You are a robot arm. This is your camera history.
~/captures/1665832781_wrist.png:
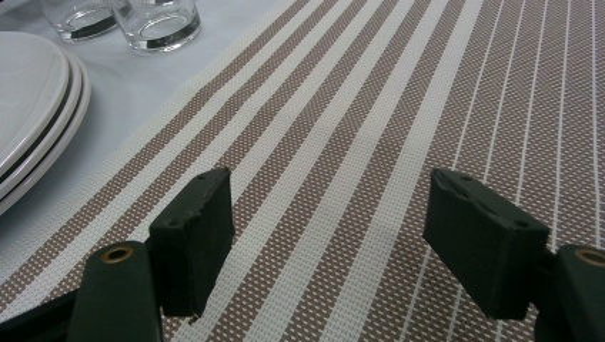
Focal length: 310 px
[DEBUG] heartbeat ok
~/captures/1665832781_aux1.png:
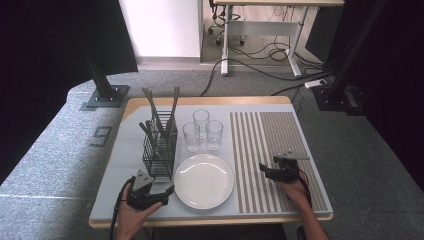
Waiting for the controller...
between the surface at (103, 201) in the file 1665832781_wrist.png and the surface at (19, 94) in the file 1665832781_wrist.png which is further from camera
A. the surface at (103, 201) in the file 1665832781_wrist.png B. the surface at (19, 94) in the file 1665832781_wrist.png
B. the surface at (19, 94) in the file 1665832781_wrist.png
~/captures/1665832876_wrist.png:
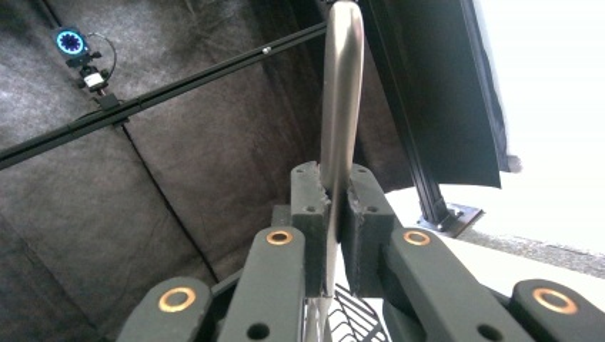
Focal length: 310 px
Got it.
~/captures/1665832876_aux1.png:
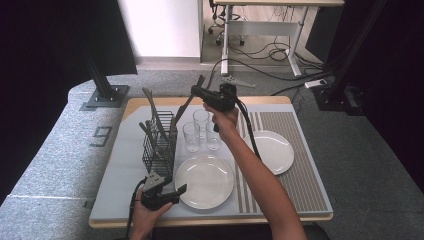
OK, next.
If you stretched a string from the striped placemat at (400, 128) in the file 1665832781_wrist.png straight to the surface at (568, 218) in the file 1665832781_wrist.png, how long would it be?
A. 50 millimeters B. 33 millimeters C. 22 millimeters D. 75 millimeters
D. 75 millimeters
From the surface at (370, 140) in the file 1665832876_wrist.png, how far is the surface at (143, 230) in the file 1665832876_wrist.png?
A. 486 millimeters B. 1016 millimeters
B. 1016 millimeters
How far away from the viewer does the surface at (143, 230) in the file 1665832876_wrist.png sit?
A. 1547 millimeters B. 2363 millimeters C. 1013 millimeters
C. 1013 millimeters
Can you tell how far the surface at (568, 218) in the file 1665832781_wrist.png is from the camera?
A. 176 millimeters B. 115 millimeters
B. 115 millimeters
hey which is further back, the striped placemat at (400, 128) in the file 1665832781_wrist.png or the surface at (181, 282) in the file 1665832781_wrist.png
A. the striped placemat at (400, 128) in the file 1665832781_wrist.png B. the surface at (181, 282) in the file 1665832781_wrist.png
A. the striped placemat at (400, 128) in the file 1665832781_wrist.png
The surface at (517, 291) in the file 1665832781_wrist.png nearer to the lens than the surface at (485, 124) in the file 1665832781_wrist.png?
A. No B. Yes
B. Yes
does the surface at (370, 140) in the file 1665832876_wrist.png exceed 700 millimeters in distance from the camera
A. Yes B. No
A. Yes
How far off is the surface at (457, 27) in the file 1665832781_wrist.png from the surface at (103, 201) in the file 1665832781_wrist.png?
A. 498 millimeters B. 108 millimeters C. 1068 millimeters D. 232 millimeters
D. 232 millimeters
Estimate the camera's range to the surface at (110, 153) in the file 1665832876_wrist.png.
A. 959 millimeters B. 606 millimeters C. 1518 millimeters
A. 959 millimeters
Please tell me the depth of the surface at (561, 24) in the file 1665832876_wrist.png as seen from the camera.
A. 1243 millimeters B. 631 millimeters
A. 1243 millimeters
